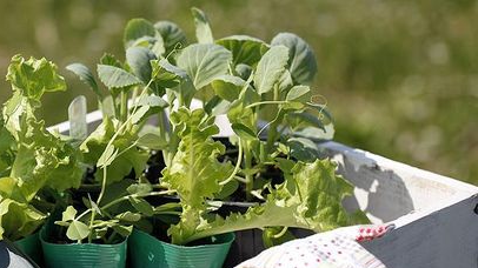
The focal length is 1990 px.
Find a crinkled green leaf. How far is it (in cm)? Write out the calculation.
Position in the image: (296, 205)
Opposite edges: (187, 240), (352, 188)
Span in the image = sqrt((352 - 187)**2 + (240 - 188)**2) = 173 px
Real span ~ 14.9 cm
Distance from the camera = focal length * real span / span in the image = 1990 * 14.9 / 173 = 171.4 cm
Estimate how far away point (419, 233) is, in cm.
172.1
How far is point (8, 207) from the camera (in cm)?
169.4
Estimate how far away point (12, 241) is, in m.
1.727
